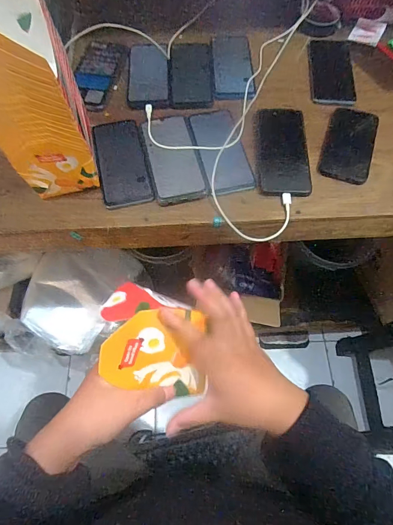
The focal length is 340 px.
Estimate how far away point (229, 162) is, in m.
0.534
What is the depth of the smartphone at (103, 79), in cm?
60.6
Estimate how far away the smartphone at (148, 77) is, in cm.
60.6
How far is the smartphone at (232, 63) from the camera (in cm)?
62.2
